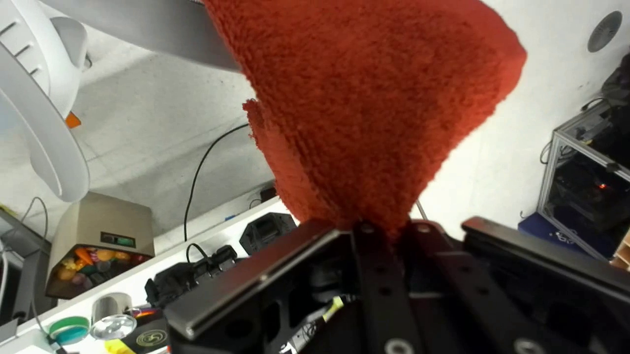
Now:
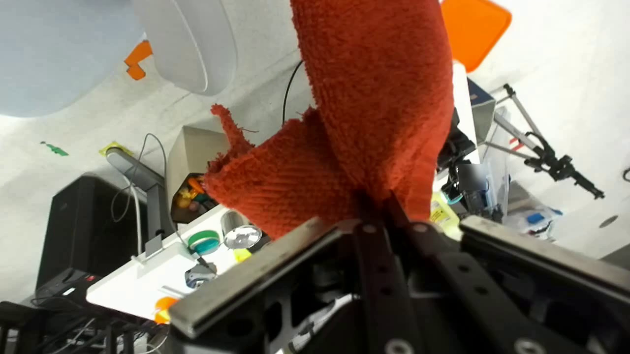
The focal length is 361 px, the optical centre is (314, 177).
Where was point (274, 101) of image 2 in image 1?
[186, 174]
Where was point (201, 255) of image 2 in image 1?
[61, 346]
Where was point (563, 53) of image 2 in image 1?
[454, 158]
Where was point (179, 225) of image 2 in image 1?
[57, 300]
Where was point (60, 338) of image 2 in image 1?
out of view
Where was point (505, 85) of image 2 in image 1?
hidden
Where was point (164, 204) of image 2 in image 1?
[42, 274]
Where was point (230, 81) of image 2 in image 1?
[80, 196]
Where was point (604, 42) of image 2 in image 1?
[486, 152]
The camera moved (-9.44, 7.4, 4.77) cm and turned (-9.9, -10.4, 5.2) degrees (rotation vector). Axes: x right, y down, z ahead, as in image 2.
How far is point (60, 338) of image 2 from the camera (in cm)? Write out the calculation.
In image 1: out of view, so can't triangulate
Estimated depth ~ 187.9 cm
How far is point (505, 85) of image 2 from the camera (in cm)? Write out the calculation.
In image 1: hidden, so can't triangulate
Estimated depth ~ 174.8 cm
